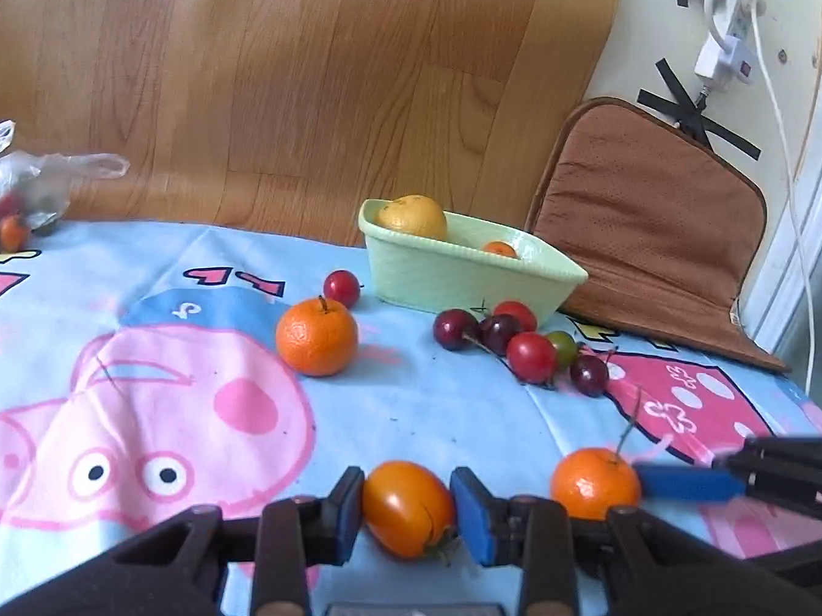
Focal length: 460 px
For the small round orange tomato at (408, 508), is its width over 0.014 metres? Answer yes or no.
yes
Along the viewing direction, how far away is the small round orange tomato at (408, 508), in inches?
about 5.4 inches
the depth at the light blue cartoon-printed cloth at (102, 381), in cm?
about 17.6 centimetres
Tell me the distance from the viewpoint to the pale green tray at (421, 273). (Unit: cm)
about 30.2 centimetres
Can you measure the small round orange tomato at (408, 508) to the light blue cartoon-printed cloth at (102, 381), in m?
about 0.154 metres
